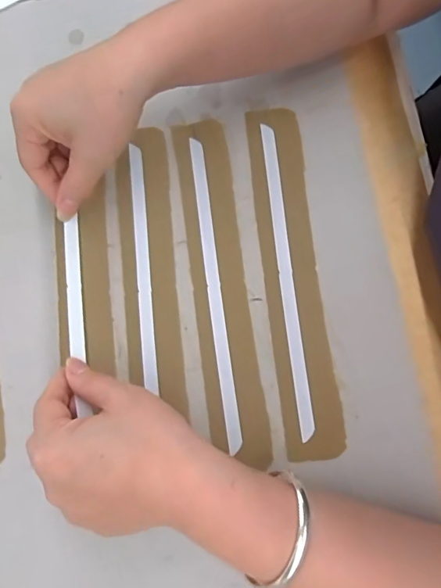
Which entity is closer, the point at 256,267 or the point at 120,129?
the point at 120,129

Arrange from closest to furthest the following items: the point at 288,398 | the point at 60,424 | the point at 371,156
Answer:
the point at 60,424, the point at 288,398, the point at 371,156

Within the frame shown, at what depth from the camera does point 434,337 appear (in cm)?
32.7

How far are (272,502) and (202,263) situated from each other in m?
0.176

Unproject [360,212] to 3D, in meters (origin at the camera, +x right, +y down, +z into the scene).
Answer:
(0.105, -0.061, 0.348)

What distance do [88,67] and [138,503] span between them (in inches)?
9.87

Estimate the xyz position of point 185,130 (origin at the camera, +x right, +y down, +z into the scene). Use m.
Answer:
(-0.027, -0.129, 0.367)

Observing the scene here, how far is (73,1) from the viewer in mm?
402

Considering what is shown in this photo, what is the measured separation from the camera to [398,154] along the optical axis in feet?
1.164

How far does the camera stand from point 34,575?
0.989 feet

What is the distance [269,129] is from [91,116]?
0.143 meters

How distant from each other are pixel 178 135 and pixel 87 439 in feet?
0.782

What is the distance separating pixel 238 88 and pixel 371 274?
0.589 ft

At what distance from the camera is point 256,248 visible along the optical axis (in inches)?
13.59

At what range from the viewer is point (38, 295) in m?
0.353

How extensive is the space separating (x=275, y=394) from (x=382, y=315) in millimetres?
95

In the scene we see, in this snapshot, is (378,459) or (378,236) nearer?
(378,459)

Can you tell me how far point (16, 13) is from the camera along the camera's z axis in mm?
400

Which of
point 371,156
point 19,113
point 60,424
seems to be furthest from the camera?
point 371,156

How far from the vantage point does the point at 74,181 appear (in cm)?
31.4

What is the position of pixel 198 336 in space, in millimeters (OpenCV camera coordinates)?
(-15, 31, 334)

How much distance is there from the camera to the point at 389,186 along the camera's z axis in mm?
351
